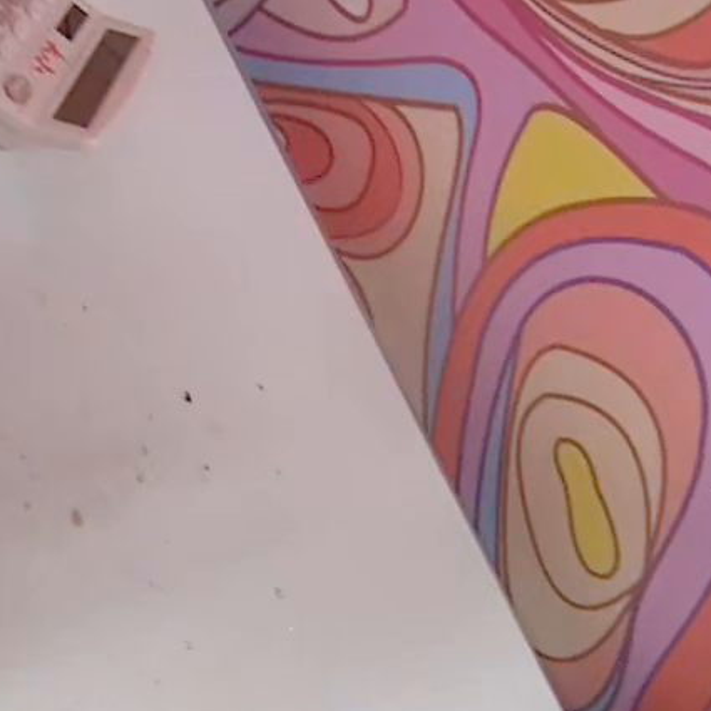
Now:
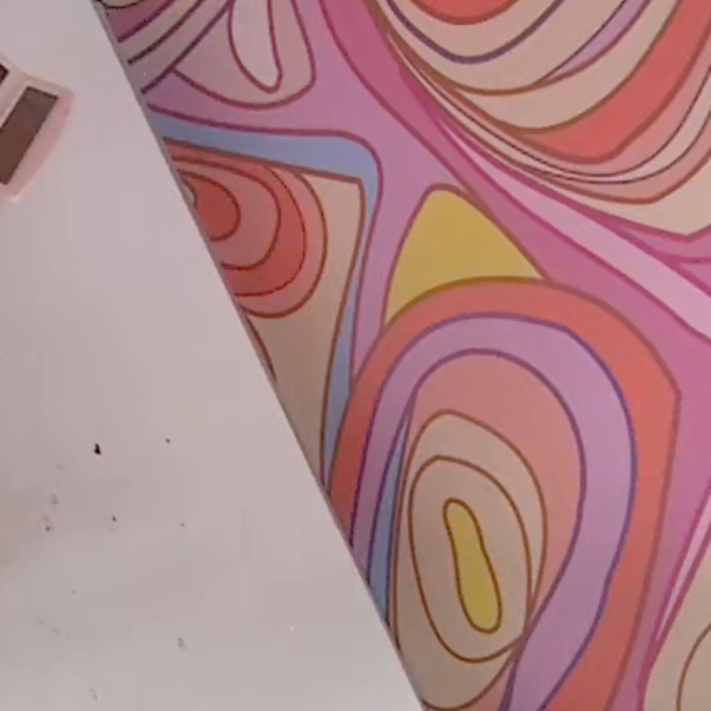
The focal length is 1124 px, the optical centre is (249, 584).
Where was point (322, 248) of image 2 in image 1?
[418, 182]
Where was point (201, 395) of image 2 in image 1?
[295, 339]
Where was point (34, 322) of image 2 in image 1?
[120, 269]
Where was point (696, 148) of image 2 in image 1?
out of view
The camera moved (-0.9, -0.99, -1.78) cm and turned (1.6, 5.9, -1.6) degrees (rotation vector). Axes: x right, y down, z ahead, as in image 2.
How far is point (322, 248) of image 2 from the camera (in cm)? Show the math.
In image 1: (418, 182)
Lens distortion: small, but non-square pixels can throw off triangulation
Depth ≈ 82.9 cm
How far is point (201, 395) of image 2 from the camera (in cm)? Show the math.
In image 1: (295, 339)
Lens distortion: small, but non-square pixels can throw off triangulation
Depth ≈ 71.0 cm
